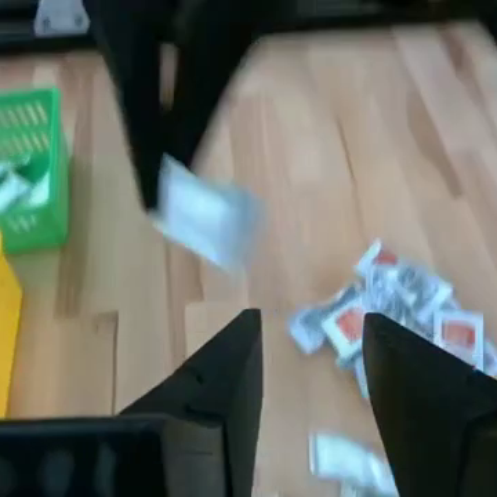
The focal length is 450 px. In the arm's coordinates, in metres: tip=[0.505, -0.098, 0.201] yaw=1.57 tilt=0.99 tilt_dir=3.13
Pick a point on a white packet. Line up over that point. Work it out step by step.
White packet: at (345, 463)
Where the gripper would land: (291, 472)
Error right in the picture ≈ 0.030 m
Error up in the picture ≈ 0.004 m
Picture right, in the arm's axes = (cos(yaw), sin(yaw)) = (cos(1.57), sin(1.57)) = (0.001, 1.000)
Picture up, in the arm's axes = (-sin(yaw), cos(yaw)) = (-1.000, 0.001)
Move = error right · picture right + error up · picture up = 0.030 · (0.001, 1.000) + 0.004 · (-1.000, 0.001) = (-0.004, 0.030) m
New position = tip + move = (0.505, -0.098) + (-0.004, 0.030) = (0.501, -0.068) m
Length of the move = √((-0.004)² + 0.030²) = 0.030 m
Lined up before moving (within 0.02 m)? 0.030 ≥ 0.02, so no
